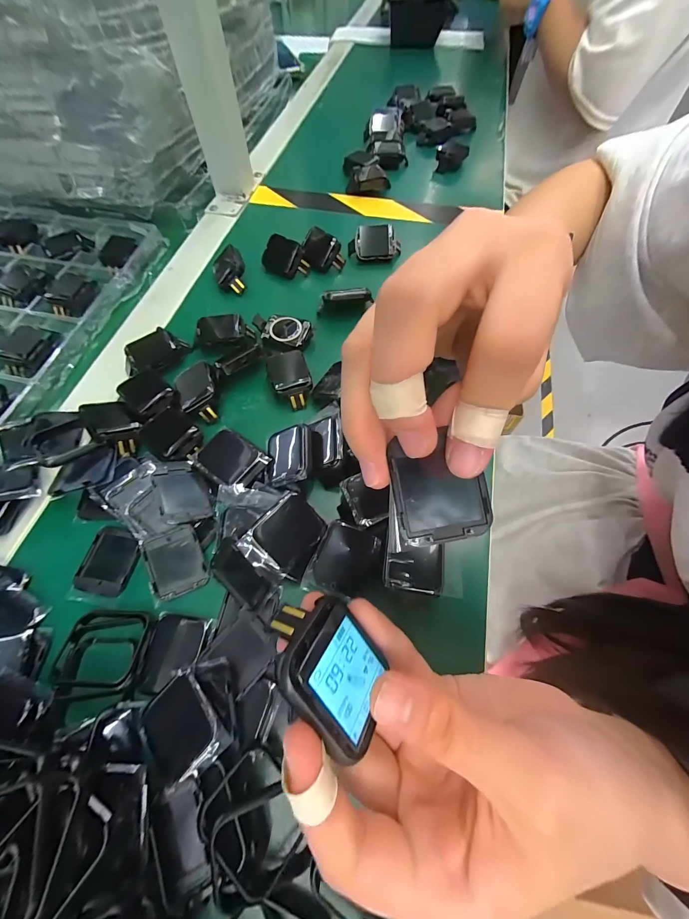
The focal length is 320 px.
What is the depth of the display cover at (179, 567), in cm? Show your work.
Edges: (162, 533), (185, 594)
Actual size: about 4.0 cm
Size in the image = sqrt((185 - 162)^2 + (594 - 533)^2) = 65 px
Depth = focal length * actual size / size in the image = 320 * 4.0 / 65 = 19.7 cm
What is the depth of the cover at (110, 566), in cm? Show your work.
Edges: (126, 530), (91, 594)
Actual size: about 4.6 cm
Size in the image = sqrt((126 - 91)^2 + (594 - 530)^2) = 73 px
Depth = focal length * actual size / size in the image = 320 * 4.6 / 73 = 20.2 cm
